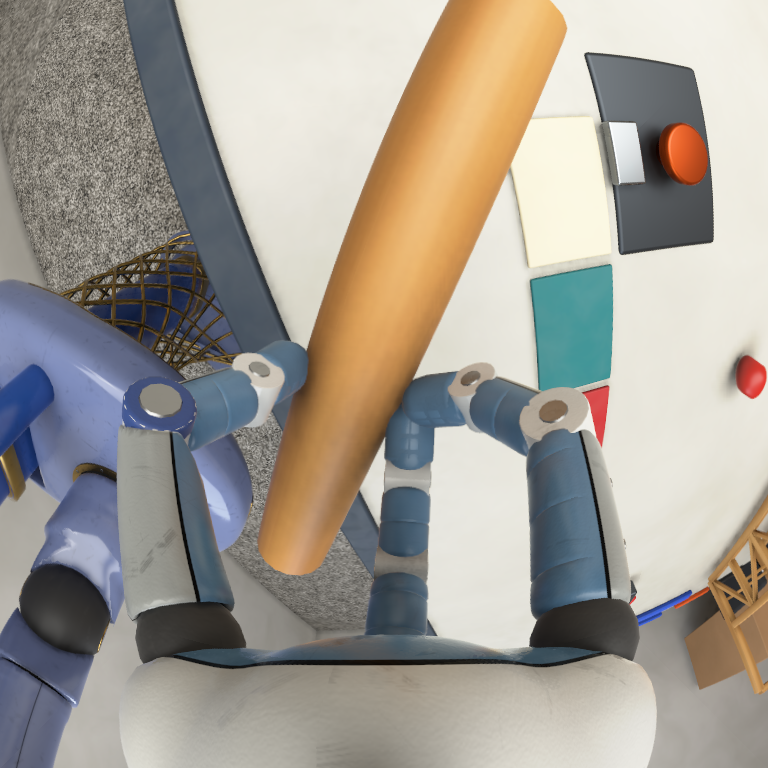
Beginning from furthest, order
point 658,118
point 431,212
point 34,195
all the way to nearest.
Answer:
point 34,195
point 658,118
point 431,212

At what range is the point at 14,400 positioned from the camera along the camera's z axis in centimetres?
21.4

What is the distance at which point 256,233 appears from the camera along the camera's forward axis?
0.892ft

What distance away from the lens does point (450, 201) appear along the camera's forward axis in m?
0.085

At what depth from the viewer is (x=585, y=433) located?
0.068m

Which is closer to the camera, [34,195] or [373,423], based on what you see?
[373,423]

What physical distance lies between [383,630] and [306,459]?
0.066 m

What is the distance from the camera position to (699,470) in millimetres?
444

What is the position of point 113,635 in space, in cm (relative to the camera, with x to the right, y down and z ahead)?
(-117.5, 109.3, 95.7)

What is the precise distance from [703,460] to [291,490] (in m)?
0.662

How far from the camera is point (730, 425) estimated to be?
0.393 m

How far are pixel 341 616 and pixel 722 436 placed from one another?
115.58 inches

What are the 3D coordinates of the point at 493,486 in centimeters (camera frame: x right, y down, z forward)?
(14.0, 13.1, 43.0)

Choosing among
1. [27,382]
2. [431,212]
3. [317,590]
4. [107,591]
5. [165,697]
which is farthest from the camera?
[317,590]

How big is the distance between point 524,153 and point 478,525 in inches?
18.05

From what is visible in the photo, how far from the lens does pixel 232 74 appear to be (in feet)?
0.642

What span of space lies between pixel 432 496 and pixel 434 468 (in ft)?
0.167

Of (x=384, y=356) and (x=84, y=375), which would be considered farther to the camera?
(x=84, y=375)

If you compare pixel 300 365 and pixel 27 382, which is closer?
pixel 300 365

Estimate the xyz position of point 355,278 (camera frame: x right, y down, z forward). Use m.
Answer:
(-0.008, -0.030, 0.099)

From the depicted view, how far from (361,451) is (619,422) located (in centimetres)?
39.5

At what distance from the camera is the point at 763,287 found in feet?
0.893

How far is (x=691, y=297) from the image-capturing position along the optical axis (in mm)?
291
